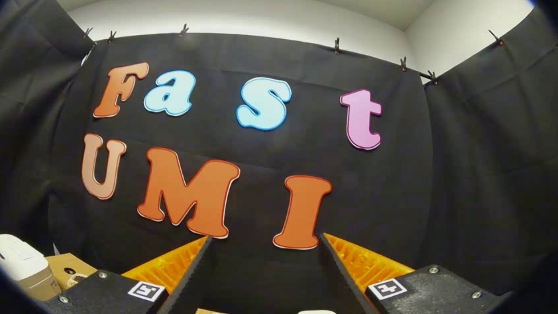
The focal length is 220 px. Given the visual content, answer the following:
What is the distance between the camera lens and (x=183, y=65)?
814 mm

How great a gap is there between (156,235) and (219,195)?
0.330 m

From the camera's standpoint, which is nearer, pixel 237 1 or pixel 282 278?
pixel 282 278

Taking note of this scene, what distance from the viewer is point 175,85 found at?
778 mm

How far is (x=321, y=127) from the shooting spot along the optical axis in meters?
0.797

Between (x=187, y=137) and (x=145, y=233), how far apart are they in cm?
47.0

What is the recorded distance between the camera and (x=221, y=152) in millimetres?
738

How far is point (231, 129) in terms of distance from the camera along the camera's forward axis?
764mm

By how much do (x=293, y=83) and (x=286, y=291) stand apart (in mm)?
934

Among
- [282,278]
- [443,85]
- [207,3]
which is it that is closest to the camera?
[282,278]

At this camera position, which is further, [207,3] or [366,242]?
[207,3]

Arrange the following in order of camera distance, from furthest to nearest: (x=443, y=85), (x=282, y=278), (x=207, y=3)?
(x=207, y=3)
(x=443, y=85)
(x=282, y=278)

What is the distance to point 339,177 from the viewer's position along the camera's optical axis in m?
0.757

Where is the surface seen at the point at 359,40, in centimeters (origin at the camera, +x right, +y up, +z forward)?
(79.5, 124.4, 166.5)

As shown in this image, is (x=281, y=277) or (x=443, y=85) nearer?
(x=281, y=277)

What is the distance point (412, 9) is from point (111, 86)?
286.7 centimetres

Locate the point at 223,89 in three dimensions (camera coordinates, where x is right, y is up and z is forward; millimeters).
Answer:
(-224, 310, 805)

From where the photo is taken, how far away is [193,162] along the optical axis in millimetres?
718

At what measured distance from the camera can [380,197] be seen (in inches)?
30.06

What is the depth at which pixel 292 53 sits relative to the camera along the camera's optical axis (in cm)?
88.5

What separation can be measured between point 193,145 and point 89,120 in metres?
0.648

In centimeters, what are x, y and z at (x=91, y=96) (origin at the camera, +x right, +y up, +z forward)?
(-97.5, 34.2, 75.7)

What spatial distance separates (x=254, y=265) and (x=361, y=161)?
0.587m
